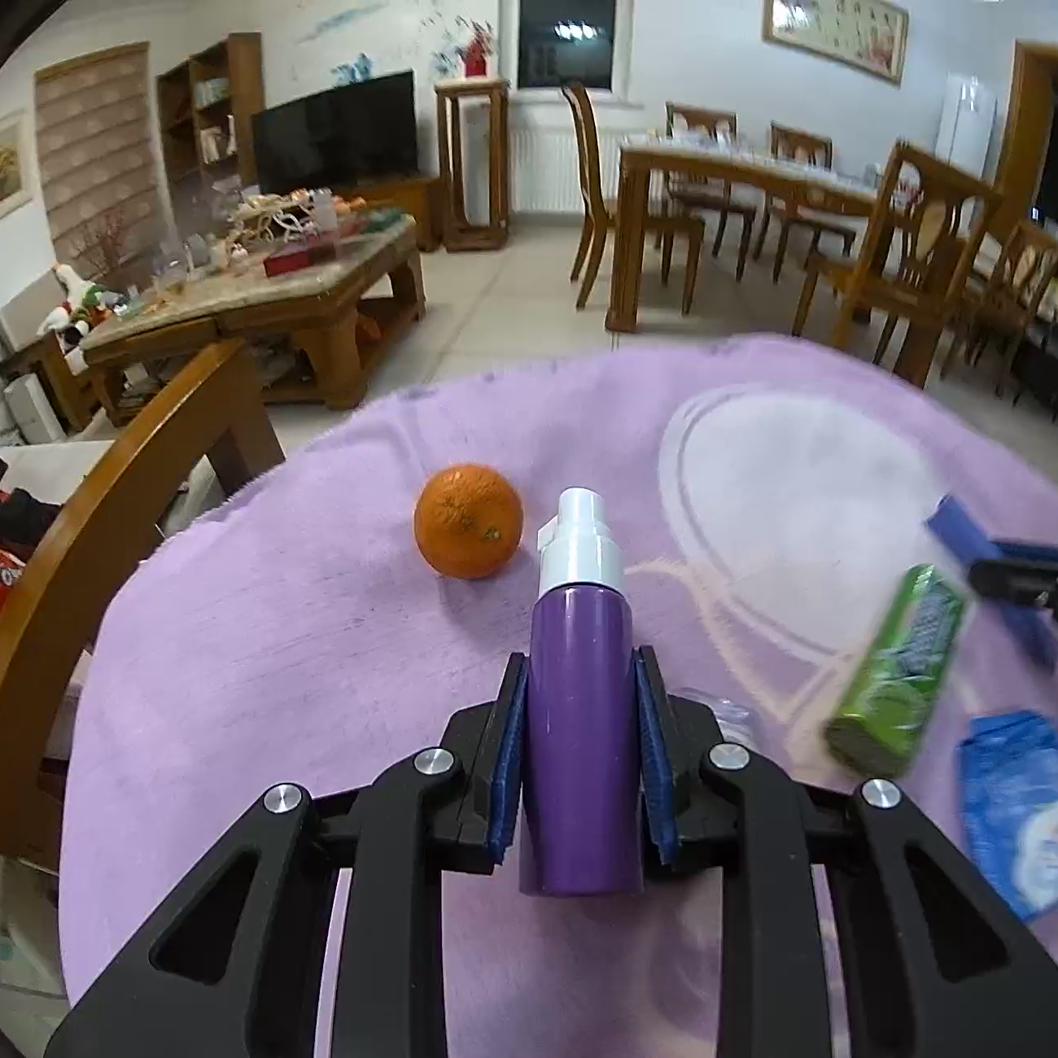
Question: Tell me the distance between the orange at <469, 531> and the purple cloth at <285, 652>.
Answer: 77 mm

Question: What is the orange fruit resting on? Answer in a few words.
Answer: A light purple cloth

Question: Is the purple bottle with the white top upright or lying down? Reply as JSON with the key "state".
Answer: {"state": "upright"}

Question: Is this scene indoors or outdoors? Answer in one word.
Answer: Indoors

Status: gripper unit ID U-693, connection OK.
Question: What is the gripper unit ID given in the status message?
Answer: The gripper unit ID is U-693.

